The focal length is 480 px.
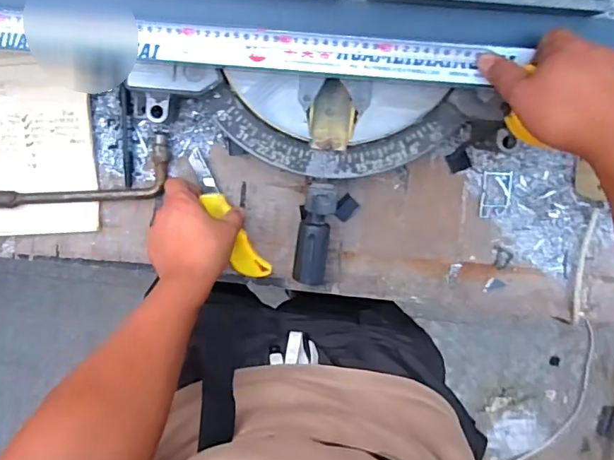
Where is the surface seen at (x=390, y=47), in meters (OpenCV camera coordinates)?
(0.081, -0.184, 0.489)

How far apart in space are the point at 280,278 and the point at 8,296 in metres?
1.063

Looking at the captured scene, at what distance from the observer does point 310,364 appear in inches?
22.59

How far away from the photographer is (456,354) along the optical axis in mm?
1483

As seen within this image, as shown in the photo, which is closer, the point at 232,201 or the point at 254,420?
the point at 254,420

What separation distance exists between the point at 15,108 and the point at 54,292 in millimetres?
907

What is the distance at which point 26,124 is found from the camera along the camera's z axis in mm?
573

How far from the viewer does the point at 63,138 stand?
58.5 cm

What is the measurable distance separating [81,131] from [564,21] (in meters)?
0.557

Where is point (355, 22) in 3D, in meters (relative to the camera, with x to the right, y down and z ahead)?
(0.047, -0.214, 0.493)

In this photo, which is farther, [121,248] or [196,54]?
[121,248]

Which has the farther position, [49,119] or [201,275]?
[49,119]

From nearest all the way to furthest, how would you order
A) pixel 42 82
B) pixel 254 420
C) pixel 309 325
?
pixel 254 420 → pixel 42 82 → pixel 309 325

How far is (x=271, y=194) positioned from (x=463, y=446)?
0.337 m

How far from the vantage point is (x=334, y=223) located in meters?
0.655

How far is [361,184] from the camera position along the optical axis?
646mm

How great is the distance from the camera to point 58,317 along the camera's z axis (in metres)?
1.363

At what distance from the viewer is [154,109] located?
53.2 cm

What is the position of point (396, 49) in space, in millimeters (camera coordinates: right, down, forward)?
(87, -182, 490)

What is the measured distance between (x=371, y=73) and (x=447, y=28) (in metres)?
0.091

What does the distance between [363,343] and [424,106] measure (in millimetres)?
315

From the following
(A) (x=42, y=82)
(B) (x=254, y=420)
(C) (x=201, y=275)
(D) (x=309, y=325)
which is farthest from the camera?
(D) (x=309, y=325)

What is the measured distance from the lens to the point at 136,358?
0.401 metres
